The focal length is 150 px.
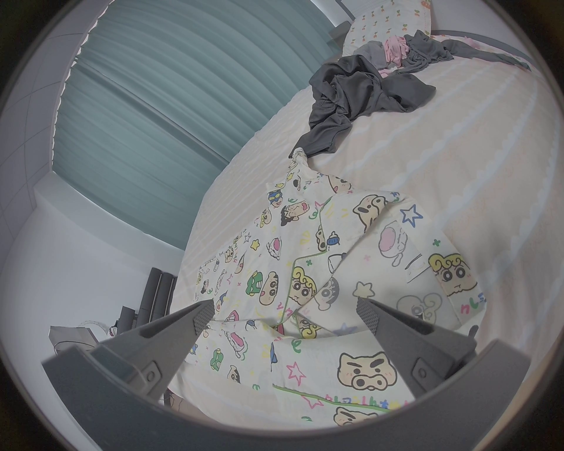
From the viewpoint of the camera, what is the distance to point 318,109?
1.058 feet

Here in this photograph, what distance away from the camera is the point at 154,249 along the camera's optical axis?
6.040 feet

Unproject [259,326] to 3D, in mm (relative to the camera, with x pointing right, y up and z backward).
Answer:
(-32, -142, -191)

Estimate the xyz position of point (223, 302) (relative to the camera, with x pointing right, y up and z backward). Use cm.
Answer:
(-12.6, -16.6, -29.5)

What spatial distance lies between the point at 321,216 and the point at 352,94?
28.8 cm

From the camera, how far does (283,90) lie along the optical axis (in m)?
1.048

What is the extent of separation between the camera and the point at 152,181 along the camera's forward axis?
1.377m

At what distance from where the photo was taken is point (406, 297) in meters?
0.109

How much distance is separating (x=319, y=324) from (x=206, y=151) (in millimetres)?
1625

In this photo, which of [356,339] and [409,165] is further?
[409,165]

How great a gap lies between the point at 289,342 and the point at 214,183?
140.3cm

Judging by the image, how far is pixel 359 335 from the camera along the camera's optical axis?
0.109 m

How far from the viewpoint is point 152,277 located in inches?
63.25

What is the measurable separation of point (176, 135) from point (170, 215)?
3.525 feet

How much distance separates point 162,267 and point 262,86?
2.507m

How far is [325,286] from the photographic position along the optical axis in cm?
17.9

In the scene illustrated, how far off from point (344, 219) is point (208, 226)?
2.294 ft

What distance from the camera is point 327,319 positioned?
0.155 meters

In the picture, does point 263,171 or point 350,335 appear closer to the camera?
point 350,335

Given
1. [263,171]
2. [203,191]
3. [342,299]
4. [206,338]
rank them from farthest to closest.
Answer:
1. [203,191]
2. [263,171]
3. [206,338]
4. [342,299]

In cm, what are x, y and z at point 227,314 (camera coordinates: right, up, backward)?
(-11.0, -18.0, -27.4)

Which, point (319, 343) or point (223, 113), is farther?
point (223, 113)

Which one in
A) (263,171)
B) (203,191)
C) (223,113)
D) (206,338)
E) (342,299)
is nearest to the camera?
(342,299)
